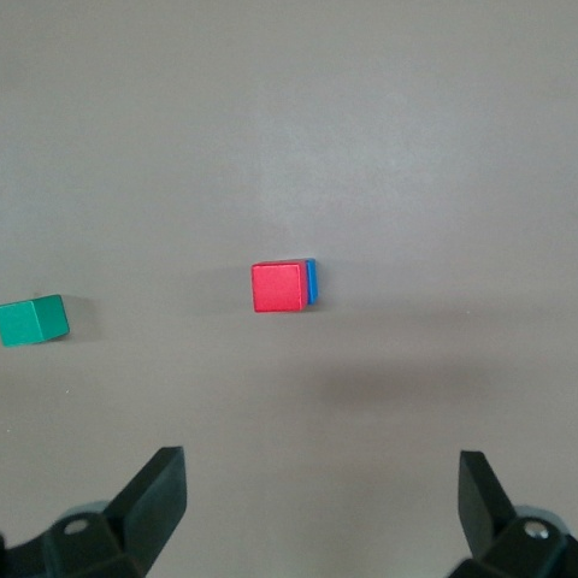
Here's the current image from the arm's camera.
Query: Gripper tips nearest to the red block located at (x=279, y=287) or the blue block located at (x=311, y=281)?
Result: The red block.
